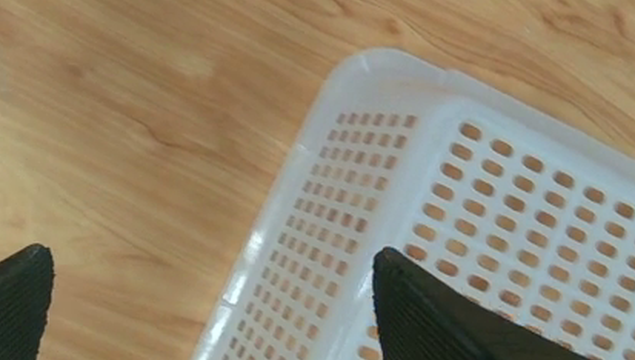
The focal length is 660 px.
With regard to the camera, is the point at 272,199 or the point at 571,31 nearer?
the point at 272,199

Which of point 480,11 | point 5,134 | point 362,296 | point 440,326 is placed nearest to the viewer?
point 440,326

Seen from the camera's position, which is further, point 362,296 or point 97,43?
point 97,43

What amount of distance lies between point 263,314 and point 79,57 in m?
0.173

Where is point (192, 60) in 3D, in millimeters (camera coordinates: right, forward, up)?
(-71, 369, 67)

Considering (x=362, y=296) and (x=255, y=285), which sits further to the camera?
(x=255, y=285)

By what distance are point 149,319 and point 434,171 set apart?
0.181 metres

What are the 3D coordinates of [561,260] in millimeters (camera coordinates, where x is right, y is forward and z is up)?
(105, 302, -35)

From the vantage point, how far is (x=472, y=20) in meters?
0.403

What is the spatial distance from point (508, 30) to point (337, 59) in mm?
105

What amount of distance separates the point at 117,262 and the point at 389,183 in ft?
0.532

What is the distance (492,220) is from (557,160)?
0.128 ft

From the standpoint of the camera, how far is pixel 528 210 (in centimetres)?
29.9

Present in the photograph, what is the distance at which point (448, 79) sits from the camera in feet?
1.301

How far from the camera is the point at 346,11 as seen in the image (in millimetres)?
387

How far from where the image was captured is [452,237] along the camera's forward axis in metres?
0.292

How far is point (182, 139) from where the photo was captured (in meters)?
0.367

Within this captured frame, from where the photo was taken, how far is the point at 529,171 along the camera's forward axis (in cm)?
29.9

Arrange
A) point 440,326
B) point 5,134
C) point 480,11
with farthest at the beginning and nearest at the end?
point 480,11, point 5,134, point 440,326

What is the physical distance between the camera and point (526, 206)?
29.9cm

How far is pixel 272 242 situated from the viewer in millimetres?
367

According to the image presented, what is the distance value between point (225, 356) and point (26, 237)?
12.7 cm

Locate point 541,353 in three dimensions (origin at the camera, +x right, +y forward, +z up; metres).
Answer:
(0.030, 0.092, -0.023)
